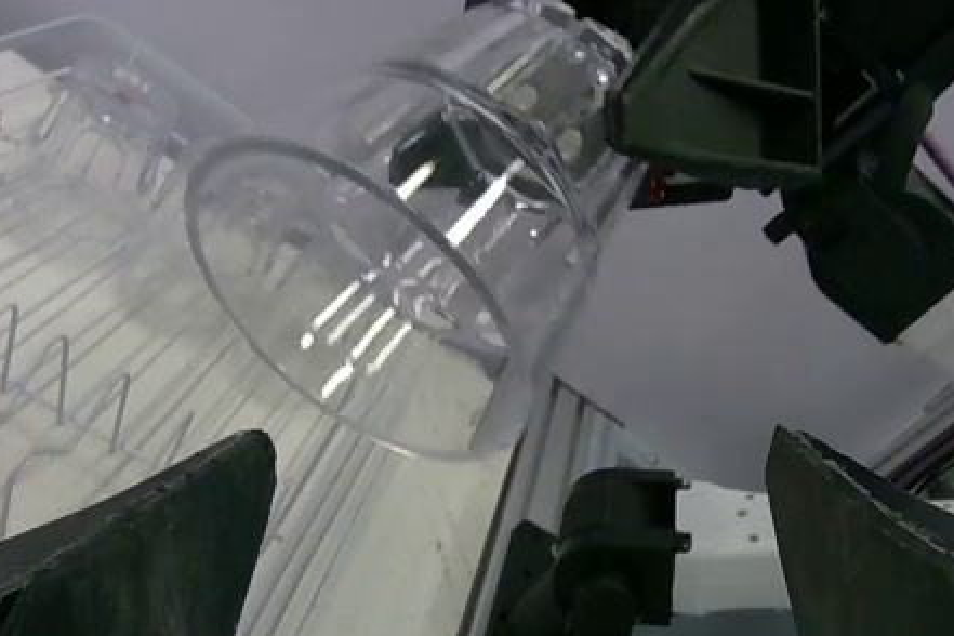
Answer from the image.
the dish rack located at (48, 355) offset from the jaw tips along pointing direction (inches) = 9.6
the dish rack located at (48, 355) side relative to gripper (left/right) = left
